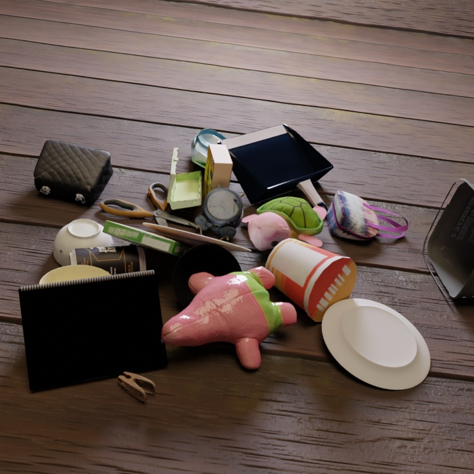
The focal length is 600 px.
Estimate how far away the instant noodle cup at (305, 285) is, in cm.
108.5
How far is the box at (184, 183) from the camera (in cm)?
132.9
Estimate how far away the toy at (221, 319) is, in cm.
97.4
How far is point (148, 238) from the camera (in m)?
1.095
